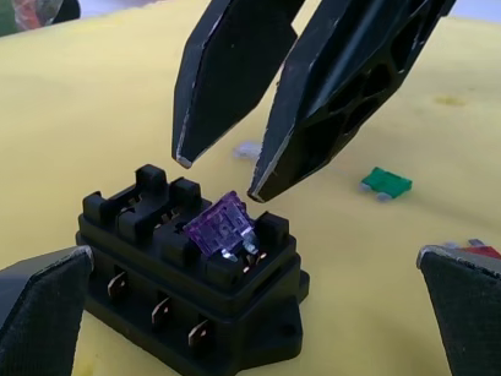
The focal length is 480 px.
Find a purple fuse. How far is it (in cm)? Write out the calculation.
Pixel: (221, 228)
Edge pixels: (202, 254), (249, 217)
Size in the image = sqrt((249 - 202)**2 + (254 - 217)**2) = 60 px
Actual size ~ 1.7 cm
Depth = focal length * actual size / size in the image = 480 * 1.7 / 60 = 13.6 cm
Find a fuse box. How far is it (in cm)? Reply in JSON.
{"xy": [192, 287], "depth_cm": 12.9}
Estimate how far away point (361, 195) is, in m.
0.211
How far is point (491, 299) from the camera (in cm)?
7.8
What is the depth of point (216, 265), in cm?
12.4
